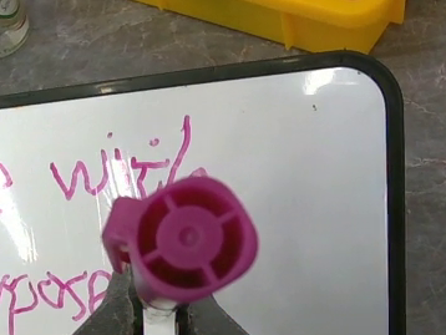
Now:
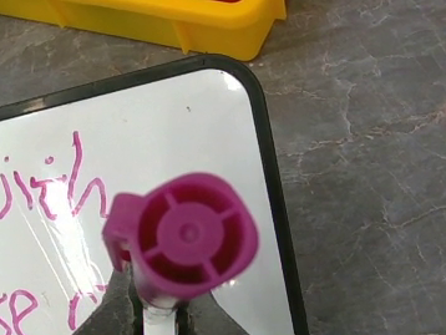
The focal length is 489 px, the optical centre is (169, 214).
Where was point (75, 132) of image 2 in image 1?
[186, 116]
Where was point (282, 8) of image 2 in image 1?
[401, 10]
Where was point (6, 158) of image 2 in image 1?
[110, 134]
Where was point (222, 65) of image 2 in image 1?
[361, 65]
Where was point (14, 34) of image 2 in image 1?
[111, 11]
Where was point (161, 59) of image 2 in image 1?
[260, 52]
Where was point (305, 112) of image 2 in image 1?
[412, 125]
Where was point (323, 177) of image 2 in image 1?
[423, 197]
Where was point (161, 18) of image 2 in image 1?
[269, 9]
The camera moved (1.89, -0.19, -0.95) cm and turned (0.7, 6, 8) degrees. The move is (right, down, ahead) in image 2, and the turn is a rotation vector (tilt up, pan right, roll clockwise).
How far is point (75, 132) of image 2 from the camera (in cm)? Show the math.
Match in image 1: (186, 116)
Lens distortion: small
Corrected for the turn = (186, 116) rotated by (-0.7, -6, -8) degrees = (121, 124)
Shift in x = 121 − 75 = 46 px
Pixels from centre = 121 − 169 = -48 px
Depth = (focal length × move right − pixels from centre × move ahead) / shift = (489 × 1.89 − (-48) × (-0.95)) / 46 = (924.21 − 45.6) / 46 = 878.61 / 46 = 19.1 cm
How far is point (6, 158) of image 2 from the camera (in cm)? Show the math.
Match in image 1: (110, 134)
Lens distortion: small
Corrected for the turn = (110, 134) rotated by (-0.7, -6, -8) degrees = (47, 151)
Shift in x = 47 − 6 = 41 px
Pixels from centre = 47 − 169 = -122 px
Depth = (focal length × move right − pixels from centre × move ahead) / shift = (489 × 1.89 − (-122) × (-0.95)) / 41 = (924.21 − 115.9) / 41 = 808.31 / 41 = 19.7 cm
